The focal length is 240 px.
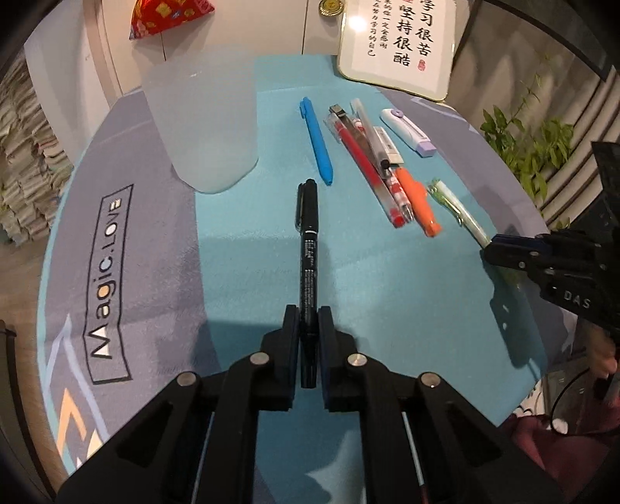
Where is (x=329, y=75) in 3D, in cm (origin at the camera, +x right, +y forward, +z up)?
(2.8, 29.3, 27.6)

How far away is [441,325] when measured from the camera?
5.29 inches

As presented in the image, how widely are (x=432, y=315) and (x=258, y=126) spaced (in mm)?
223

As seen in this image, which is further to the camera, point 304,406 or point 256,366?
point 304,406

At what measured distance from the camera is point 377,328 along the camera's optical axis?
5.15 inches

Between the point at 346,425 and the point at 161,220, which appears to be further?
the point at 161,220

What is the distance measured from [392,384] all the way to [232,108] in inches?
6.19

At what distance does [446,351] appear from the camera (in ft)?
0.414

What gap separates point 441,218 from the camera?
177 mm

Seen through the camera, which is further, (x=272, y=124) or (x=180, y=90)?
(x=272, y=124)

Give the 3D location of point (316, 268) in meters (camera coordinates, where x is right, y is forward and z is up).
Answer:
(0.003, 0.138, -0.009)

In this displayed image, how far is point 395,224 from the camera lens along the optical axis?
0.545 feet

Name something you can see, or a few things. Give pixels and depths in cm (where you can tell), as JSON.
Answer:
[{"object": "frosted plastic cup", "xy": [205, 124], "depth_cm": 11.4}, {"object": "framed calligraphy sign", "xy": [399, 42]}, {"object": "black marker", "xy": [307, 247], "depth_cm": 14.1}, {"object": "red pen", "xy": [368, 170], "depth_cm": 18.3}, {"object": "blue pen", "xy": [318, 143], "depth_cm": 19.3}, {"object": "red pouch", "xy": [166, 15]}]

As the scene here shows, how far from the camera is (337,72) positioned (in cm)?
30.1

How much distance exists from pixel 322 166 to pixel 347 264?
3.28 inches

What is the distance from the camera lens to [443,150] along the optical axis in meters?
0.229

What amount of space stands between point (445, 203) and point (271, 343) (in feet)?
0.591

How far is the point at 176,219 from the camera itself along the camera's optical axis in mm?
151
